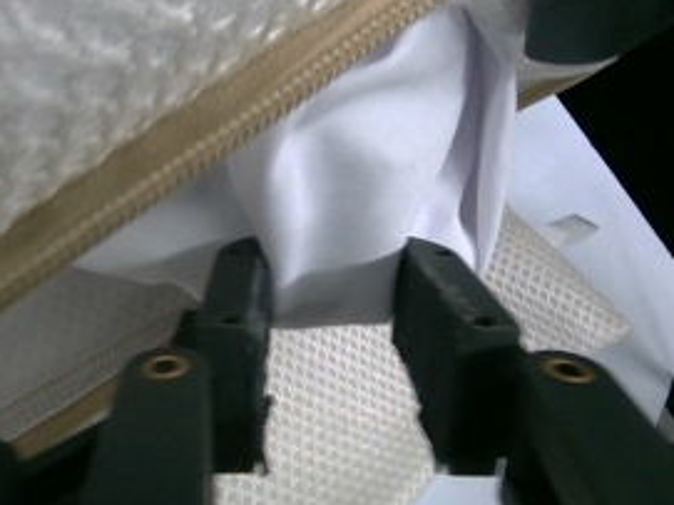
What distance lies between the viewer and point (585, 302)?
0.245m

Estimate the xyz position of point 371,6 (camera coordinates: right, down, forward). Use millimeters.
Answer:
(5, -36, 80)

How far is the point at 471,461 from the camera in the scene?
0.261 feet

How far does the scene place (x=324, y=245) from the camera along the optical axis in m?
0.096

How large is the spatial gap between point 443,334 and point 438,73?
4.9cm

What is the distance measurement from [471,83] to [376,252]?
0.047 metres

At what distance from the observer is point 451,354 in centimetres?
7.7

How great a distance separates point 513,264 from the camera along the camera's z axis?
0.753ft

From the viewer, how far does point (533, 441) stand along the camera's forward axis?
67 mm

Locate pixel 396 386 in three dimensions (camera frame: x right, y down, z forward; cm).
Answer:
(1.9, 4.4, 18.1)

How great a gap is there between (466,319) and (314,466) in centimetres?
9.6

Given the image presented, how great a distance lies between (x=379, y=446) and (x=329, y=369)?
0.093 ft

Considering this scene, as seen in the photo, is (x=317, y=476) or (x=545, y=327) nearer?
(x=317, y=476)

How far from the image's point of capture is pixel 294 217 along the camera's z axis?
93 millimetres

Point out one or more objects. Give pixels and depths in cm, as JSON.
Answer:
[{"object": "white cloth", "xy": [356, 185], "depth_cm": 9.4}, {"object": "tan zipper", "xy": [170, 157], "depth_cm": 7.4}]

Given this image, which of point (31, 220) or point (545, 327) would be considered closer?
point (31, 220)

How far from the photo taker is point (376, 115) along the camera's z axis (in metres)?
0.094

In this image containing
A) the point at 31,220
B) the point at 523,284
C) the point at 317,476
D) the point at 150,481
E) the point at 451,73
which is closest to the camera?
the point at 150,481
